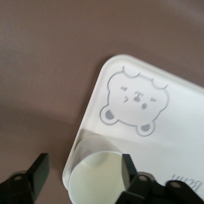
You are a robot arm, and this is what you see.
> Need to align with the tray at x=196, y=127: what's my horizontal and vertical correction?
right 18 cm, up 1 cm
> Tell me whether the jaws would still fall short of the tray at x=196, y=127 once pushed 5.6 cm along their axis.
yes
